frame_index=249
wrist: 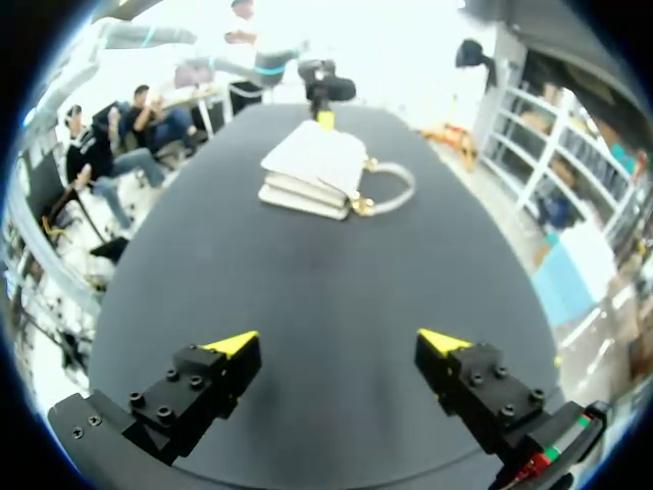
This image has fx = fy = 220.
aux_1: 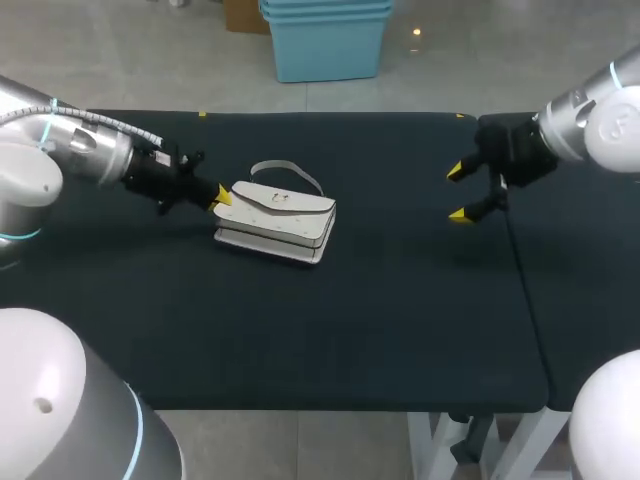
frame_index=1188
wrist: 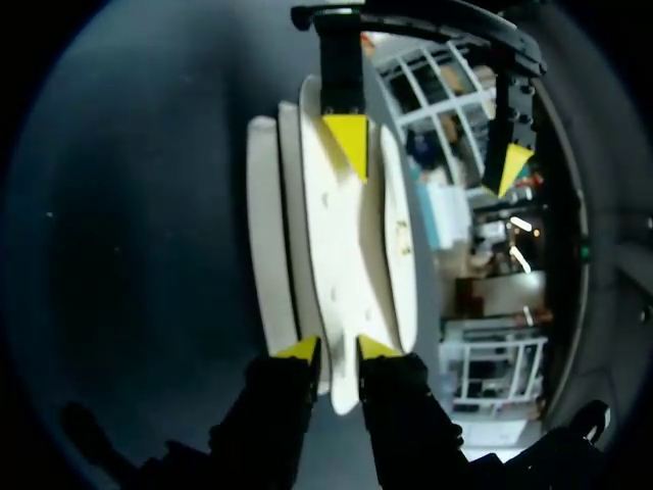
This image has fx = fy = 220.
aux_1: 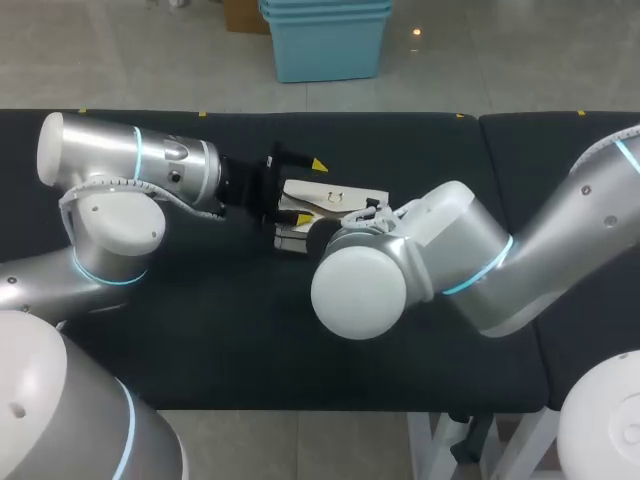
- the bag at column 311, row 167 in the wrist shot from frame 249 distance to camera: 11.1 in
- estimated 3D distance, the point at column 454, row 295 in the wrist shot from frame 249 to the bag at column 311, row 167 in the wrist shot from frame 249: 10.0 in
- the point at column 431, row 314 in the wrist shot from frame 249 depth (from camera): 8.9 in
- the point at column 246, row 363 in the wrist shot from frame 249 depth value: 3.7 in
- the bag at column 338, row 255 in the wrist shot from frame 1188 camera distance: 4.6 in
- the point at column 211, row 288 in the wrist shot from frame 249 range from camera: 8.5 in
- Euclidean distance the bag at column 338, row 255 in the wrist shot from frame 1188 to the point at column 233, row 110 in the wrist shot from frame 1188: 5.5 in
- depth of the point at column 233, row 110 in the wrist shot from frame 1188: 5.1 in
